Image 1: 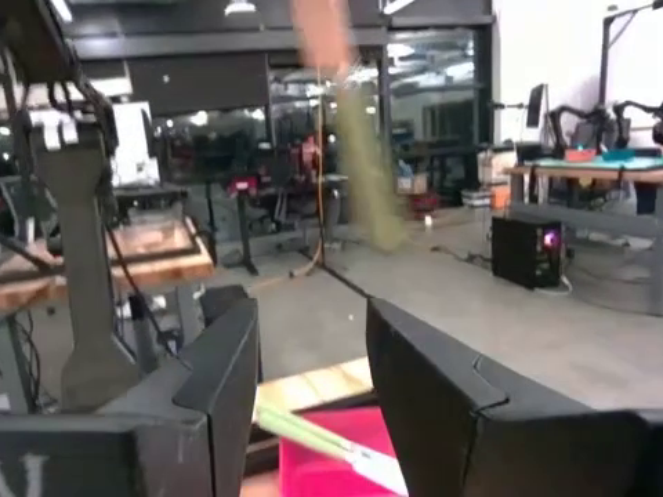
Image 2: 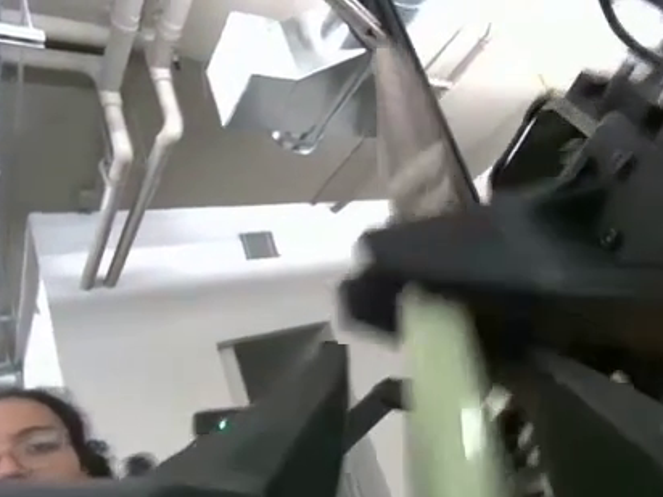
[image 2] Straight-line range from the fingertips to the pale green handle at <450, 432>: 2 cm.
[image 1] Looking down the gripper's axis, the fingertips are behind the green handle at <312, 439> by 27 cm.
